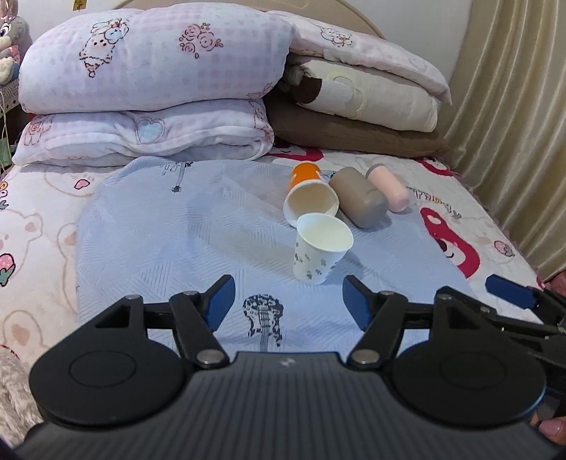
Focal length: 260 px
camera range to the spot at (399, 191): 0.504 m.
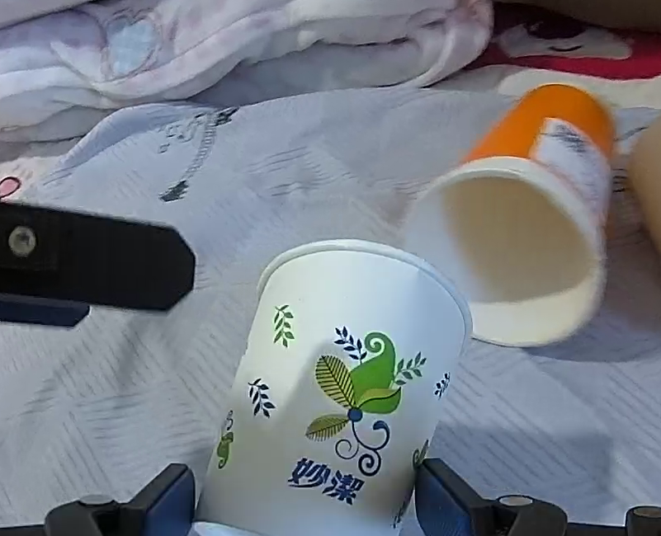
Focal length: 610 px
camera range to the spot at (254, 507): 0.119 m.
